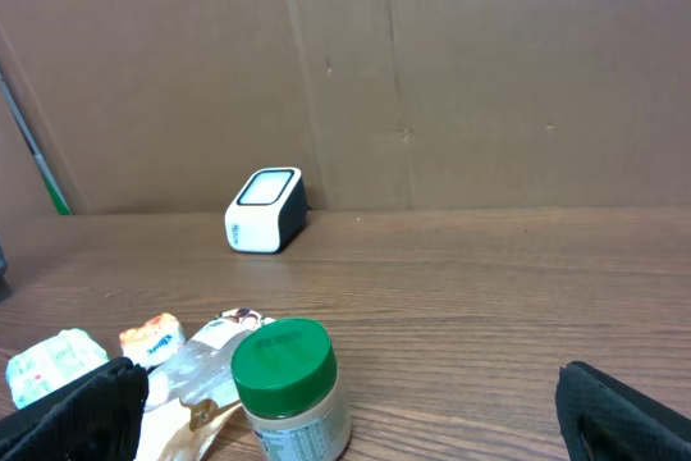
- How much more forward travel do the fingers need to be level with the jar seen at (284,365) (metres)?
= 0.125
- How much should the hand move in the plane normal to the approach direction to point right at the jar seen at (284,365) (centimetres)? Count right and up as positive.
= [-4.7, -11.1]
